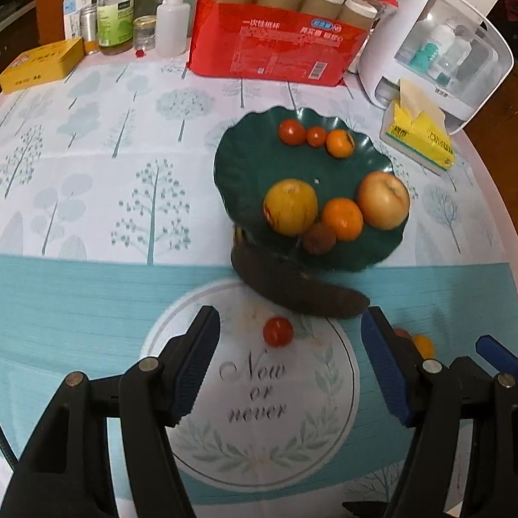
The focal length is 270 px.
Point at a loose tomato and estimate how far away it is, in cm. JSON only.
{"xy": [277, 331], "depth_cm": 22.0}
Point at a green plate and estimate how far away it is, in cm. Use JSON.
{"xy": [244, 164], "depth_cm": 29.9}
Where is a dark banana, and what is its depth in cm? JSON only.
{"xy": [288, 284], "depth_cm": 23.5}
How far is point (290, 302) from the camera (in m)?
0.235
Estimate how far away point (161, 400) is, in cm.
6.1
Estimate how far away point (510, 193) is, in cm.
136.9
